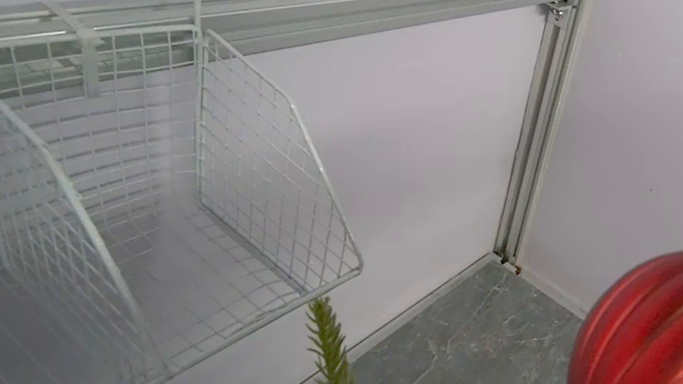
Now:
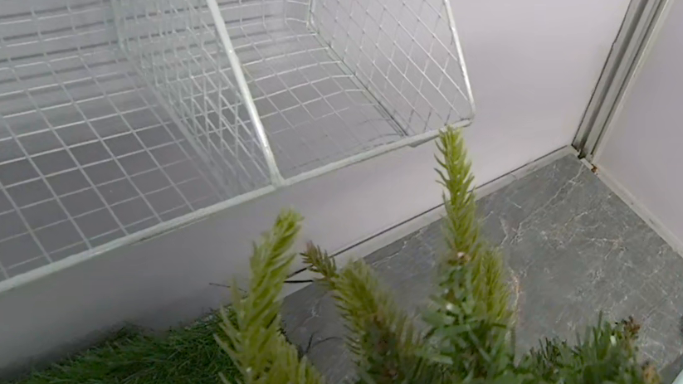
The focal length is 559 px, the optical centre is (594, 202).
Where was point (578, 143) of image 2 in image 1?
[500, 249]
